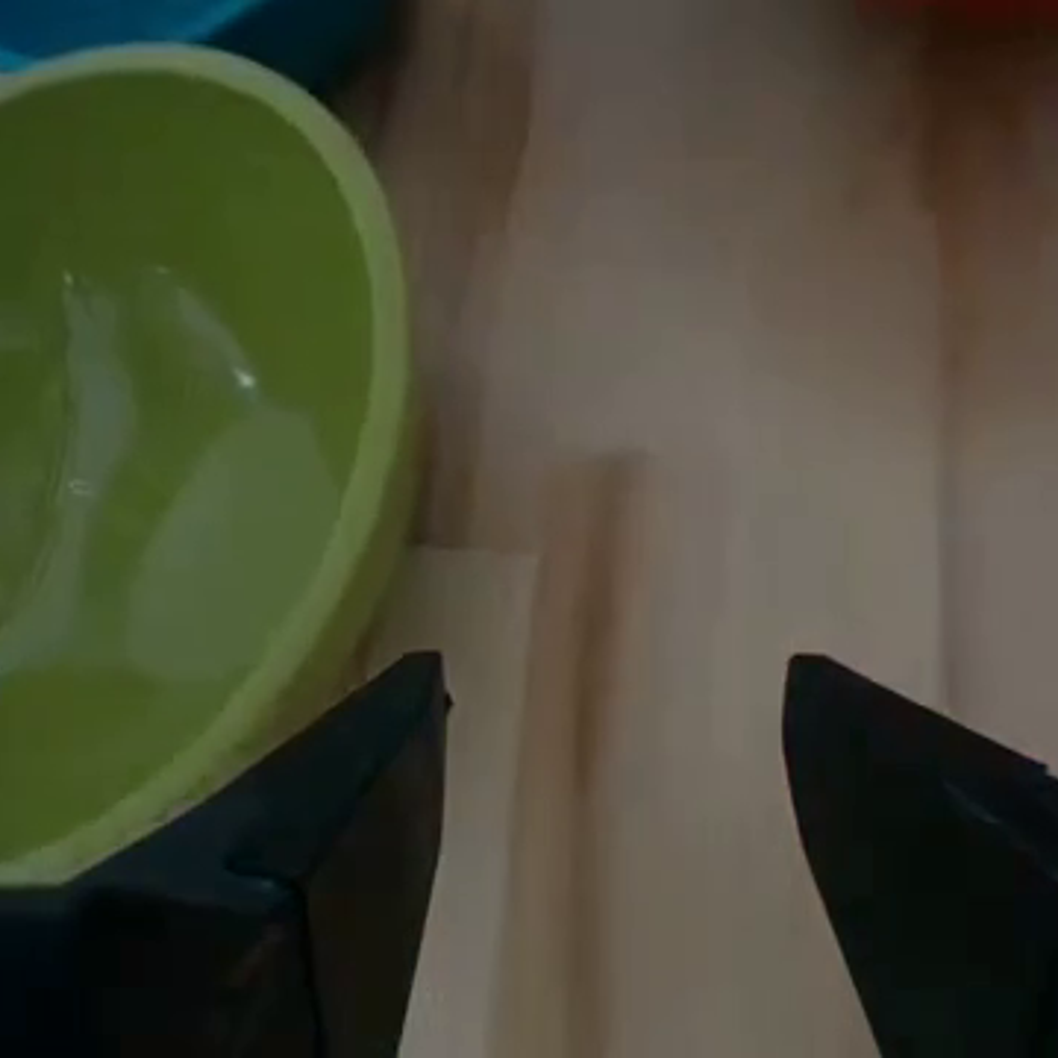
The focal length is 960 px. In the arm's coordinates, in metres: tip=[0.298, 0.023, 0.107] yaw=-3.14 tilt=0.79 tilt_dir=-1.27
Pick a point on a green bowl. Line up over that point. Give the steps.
Green bowl: at (16, 468)
Where the gripper would land: (742, 812)
Offset right in the picture ≈ -0.180 m
Offset up in the picture ≈ 0.090 m
Picture right, in the arm's axes = (cos(yaw), sin(yaw)) = (cos(-3.14), sin(-3.14)) = (-1.000, -0.002)
Picture up, in the arm's axes = (-sin(yaw), cos(yaw)) = (0.002, -1.000)
Move = offset right × picture right + offset up × picture up = -0.180 × (-1.000, -0.002) + 0.090 × (0.002, -1.000) = (0.180, -0.090) m
New position = tip + move = (0.298, 0.023) + (0.180, -0.090) = (0.478, -0.067) m
Distance to move = √(0.180² + (-0.090)²) = 0.201 m
Lined up already (within 0.02 m)? 0.201 ≥ 0.02, so no
